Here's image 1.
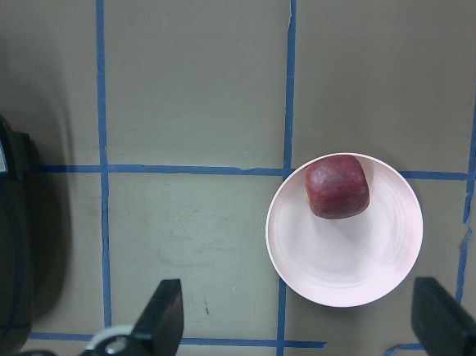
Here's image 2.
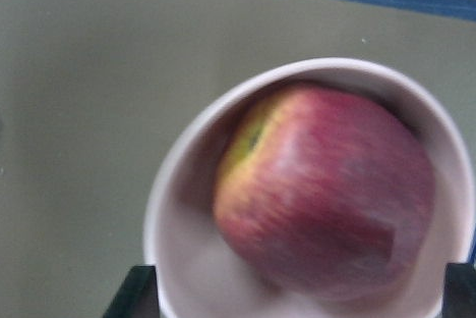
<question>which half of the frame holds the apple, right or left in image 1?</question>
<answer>right</answer>
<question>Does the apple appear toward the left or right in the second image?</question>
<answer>right</answer>
